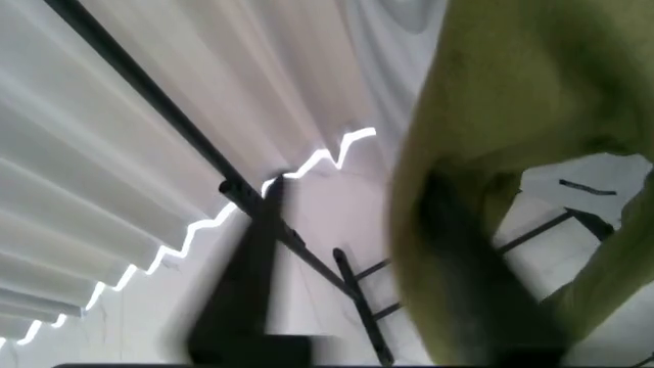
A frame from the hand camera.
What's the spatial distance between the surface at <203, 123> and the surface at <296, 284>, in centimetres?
65.2 cm
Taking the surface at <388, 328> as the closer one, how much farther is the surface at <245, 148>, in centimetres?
28.8 cm
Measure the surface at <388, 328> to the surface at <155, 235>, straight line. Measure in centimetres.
95.6 cm
